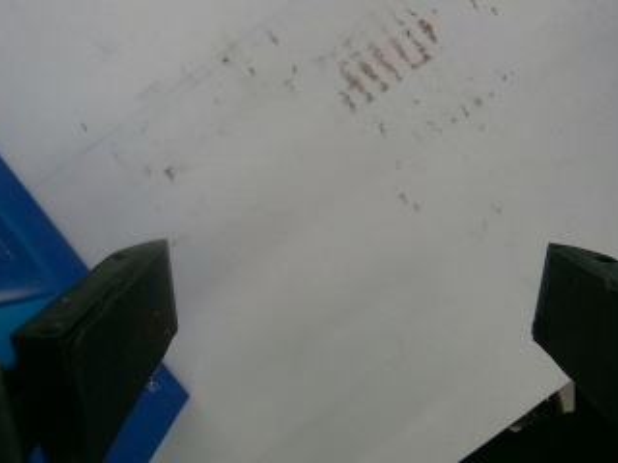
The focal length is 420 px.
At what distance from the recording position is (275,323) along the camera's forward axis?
28.4 cm

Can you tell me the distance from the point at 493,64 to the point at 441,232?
124 millimetres

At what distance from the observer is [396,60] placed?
11.21 inches

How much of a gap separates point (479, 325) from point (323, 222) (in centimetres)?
13.5

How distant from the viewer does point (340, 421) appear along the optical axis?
291 millimetres

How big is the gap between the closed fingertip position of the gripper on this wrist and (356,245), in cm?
17.6

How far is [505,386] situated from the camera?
0.999 ft

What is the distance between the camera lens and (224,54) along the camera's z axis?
0.891ft

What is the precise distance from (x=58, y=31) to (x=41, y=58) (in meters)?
0.020

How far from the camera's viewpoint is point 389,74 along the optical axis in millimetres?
285

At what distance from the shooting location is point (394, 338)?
0.292 m

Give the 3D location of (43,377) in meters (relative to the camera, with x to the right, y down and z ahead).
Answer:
(-0.039, 0.021, 0.060)

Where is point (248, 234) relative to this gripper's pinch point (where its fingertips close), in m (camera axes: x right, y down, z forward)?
(-0.051, -0.005, 0.167)

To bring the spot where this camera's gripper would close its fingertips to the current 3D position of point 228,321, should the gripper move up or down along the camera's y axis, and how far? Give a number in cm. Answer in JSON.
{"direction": "down", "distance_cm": 5.3}

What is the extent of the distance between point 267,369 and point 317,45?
221 millimetres

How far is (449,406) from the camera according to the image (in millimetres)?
300

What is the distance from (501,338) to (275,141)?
21.3 cm

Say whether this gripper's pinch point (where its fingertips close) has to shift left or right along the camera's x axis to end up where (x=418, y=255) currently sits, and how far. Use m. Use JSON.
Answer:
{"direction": "right", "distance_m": 0.065}

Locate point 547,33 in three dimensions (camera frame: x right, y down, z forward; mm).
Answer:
(170, -141, 295)

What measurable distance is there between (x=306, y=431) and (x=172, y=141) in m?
0.216

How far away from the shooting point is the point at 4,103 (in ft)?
0.850

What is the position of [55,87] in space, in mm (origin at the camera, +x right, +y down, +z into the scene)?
(-160, -91, 261)
